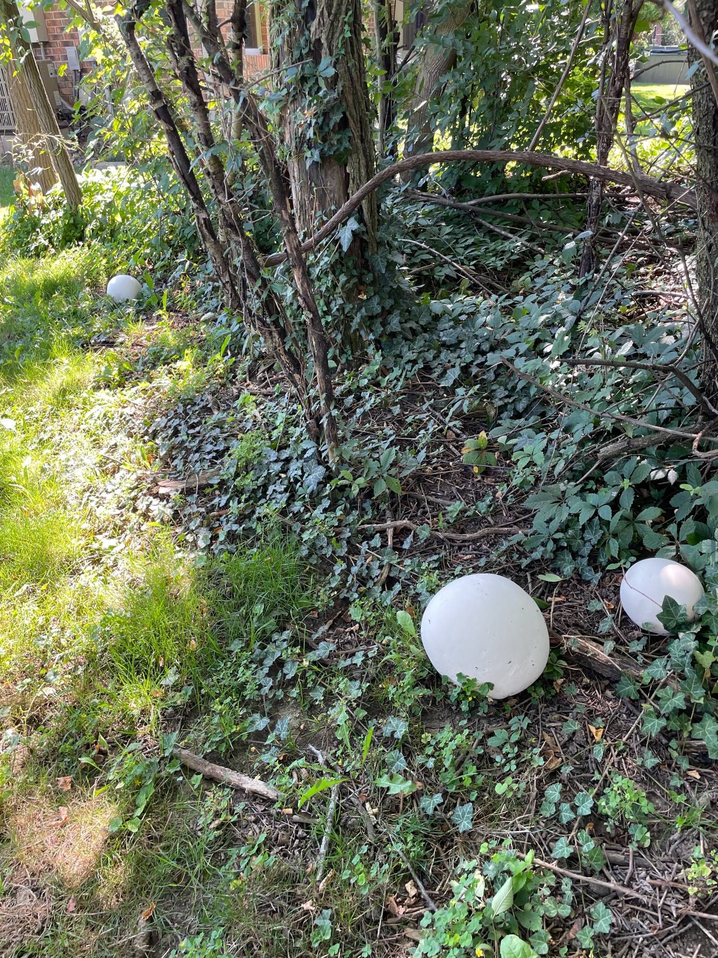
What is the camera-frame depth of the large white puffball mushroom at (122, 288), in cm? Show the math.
Edges: (106, 288), (141, 288)
Actual size parallel to the image plane ~ 29.7 cm
Size in pixels = 141 - 106 = 35 px
Focal length ~ 610 px
Depth = focal length * actual size / size in pixels = 610 * 29.7 / 35 = 517.6 cm
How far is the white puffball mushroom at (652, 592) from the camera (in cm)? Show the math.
Edges: (619, 593), (704, 593)
Actual size parallel to the image plane ~ 26.8 cm
Size in pixels = 704 - 619 = 85 px
Depth = focal length * actual size / size in pixels = 610 * 26.8 / 85 = 192.3 cm
